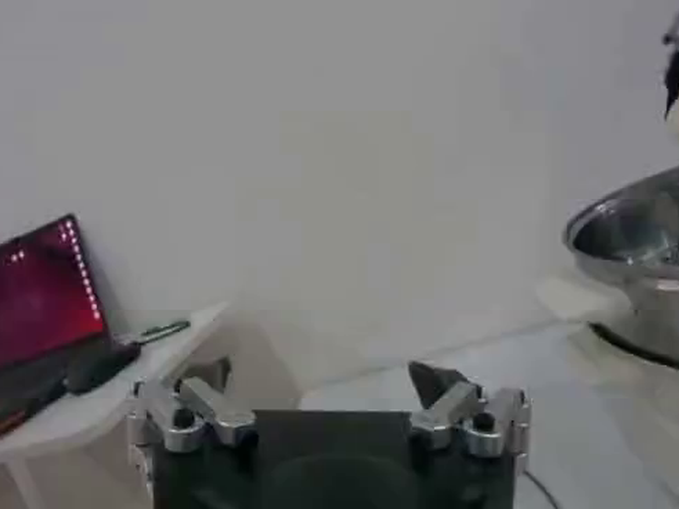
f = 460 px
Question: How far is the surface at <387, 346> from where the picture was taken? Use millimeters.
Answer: Roughly 801 mm.

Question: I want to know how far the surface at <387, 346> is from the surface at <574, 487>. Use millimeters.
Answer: Roughly 388 mm.

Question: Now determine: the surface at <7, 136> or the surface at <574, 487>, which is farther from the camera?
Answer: The surface at <7, 136>.

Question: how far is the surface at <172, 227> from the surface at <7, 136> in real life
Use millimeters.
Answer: Roughly 400 mm.

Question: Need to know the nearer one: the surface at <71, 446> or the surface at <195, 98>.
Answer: The surface at <71, 446>.

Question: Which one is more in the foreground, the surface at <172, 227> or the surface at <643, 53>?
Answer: The surface at <643, 53>.

